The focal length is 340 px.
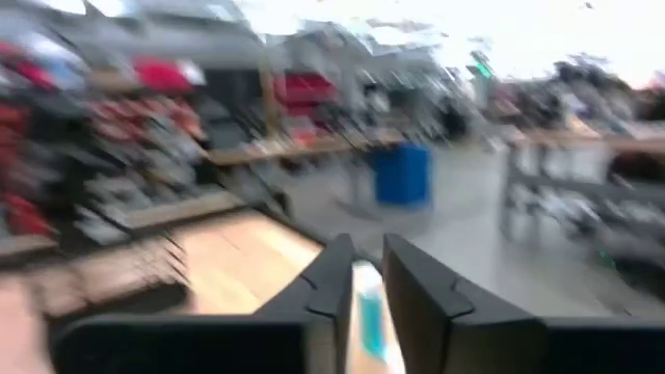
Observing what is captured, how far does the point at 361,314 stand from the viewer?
13.99 inches

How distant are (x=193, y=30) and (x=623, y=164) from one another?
421.9cm

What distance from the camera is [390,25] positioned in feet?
14.41

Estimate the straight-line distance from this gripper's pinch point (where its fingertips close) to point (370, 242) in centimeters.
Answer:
254.0

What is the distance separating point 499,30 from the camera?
401.2cm

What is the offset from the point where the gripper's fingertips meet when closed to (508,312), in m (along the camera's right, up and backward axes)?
(0.020, -0.003, 0.051)

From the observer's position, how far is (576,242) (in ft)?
8.02

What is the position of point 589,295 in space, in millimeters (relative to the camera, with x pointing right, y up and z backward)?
(1409, -594, -1819)

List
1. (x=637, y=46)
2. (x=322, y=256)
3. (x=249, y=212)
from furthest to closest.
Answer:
(x=637, y=46) > (x=249, y=212) > (x=322, y=256)

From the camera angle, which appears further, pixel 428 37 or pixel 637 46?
pixel 428 37

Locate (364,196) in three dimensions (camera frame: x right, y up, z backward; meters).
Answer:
(0.332, -0.101, -3.663)

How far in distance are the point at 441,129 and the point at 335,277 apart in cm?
490.4

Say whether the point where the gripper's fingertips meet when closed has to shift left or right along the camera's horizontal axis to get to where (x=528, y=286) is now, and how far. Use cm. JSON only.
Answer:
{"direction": "right", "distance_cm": 112.7}

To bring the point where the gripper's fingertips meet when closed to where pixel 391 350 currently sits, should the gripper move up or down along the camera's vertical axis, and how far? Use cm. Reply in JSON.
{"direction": "down", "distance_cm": 14.7}

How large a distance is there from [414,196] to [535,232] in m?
1.17

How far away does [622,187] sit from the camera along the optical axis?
6.135 feet

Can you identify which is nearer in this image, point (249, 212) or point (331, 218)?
point (249, 212)

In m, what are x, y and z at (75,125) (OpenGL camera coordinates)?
(-0.408, 0.099, -0.521)

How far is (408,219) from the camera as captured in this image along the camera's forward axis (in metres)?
3.02

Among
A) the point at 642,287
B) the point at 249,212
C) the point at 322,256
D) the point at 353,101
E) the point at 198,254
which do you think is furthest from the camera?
the point at 353,101

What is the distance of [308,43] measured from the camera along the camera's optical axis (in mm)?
4322

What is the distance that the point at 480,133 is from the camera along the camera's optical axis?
467.2cm

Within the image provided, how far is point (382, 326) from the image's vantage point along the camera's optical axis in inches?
13.67

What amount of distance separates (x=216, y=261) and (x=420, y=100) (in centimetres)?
449.0

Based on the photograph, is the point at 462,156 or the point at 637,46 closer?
the point at 637,46

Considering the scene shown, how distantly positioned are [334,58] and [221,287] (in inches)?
171.17

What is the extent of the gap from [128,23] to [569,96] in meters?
4.28
